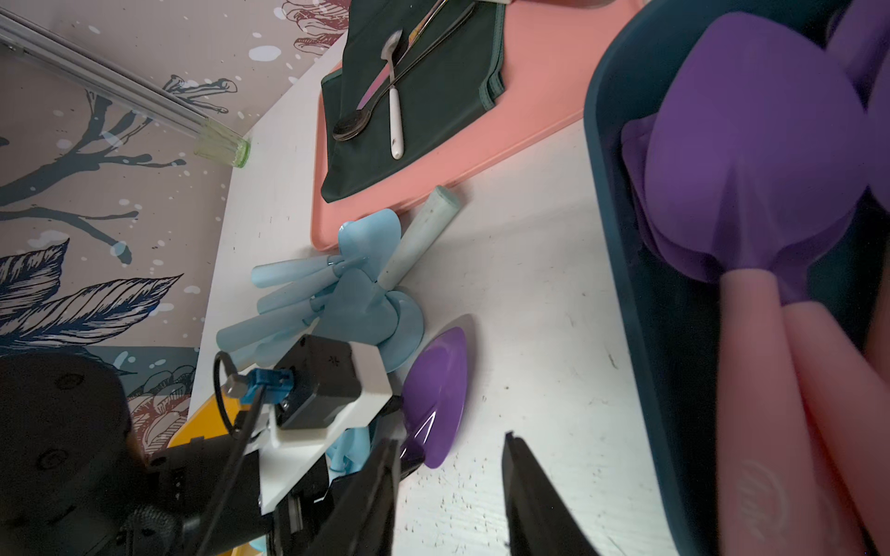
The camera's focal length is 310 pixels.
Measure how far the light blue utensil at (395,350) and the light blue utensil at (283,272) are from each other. roughly 169 millimetres
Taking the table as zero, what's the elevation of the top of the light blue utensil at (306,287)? roughly 60 millimetres
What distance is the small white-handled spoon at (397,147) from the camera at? roughly 322 millimetres
